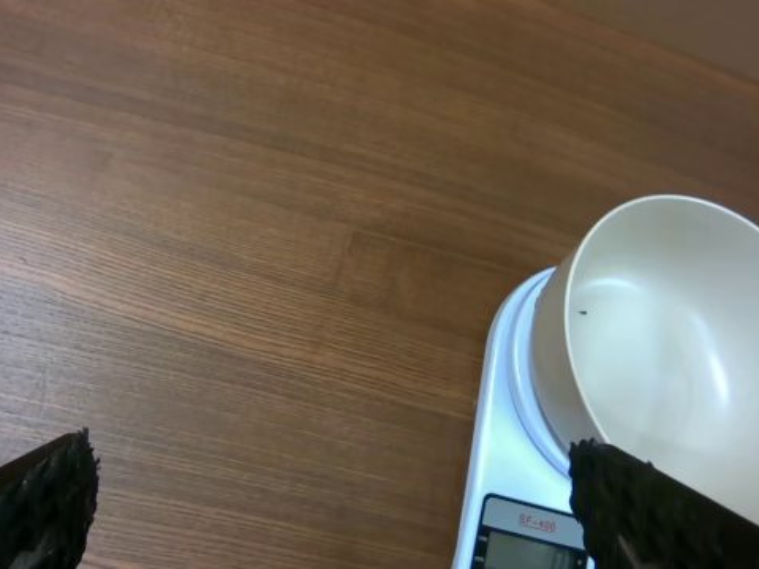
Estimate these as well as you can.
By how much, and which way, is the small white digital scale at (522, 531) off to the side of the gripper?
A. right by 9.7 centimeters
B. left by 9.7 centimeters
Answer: A. right by 9.7 centimeters
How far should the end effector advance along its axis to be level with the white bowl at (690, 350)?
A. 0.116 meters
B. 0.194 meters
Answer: B. 0.194 meters
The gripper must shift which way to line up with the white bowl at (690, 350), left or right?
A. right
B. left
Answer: A. right
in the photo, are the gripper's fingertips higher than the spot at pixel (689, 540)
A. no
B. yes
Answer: B. yes
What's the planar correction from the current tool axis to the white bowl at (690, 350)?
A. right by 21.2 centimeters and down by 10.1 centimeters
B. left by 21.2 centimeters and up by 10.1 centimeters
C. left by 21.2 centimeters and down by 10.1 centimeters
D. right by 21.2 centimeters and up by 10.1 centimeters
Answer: A. right by 21.2 centimeters and down by 10.1 centimeters
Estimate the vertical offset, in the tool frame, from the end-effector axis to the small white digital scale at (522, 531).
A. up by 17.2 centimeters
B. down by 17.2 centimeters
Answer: B. down by 17.2 centimeters
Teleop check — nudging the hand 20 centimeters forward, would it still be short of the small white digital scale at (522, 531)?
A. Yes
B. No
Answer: B. No
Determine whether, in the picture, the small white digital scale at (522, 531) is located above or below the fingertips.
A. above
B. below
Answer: B. below
